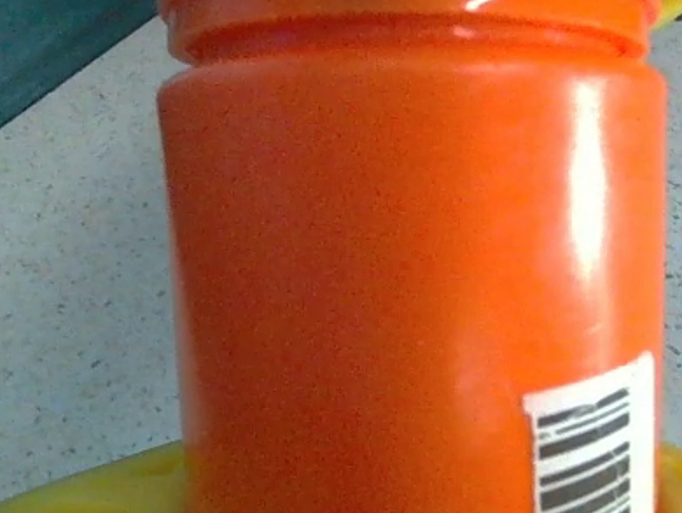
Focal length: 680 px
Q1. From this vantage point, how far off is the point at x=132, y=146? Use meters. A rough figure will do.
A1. About 0.39 meters.

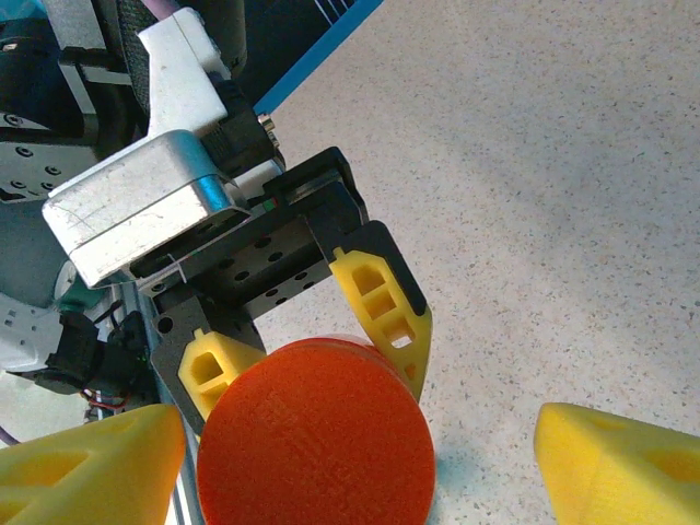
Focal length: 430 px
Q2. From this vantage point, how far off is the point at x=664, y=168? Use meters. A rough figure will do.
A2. About 0.35 meters.

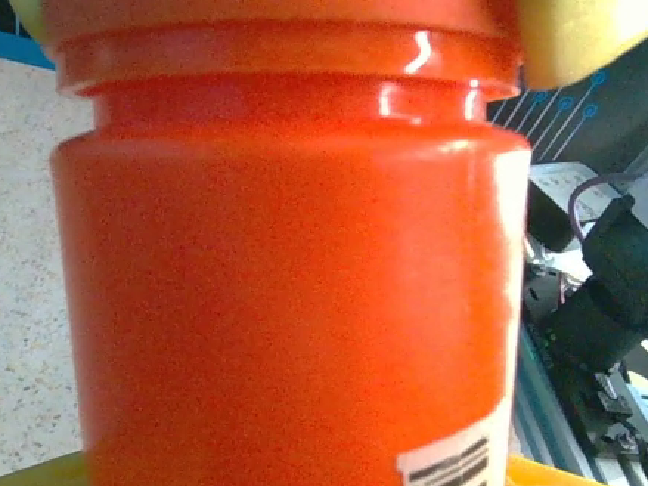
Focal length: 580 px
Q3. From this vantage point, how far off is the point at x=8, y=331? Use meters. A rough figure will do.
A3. About 0.33 meters.

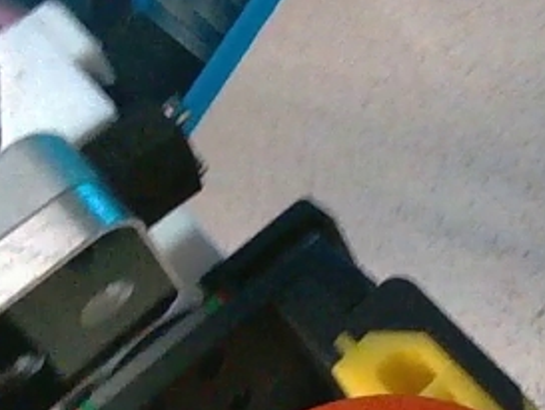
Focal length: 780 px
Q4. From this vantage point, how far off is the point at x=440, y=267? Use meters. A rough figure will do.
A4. About 0.46 meters.

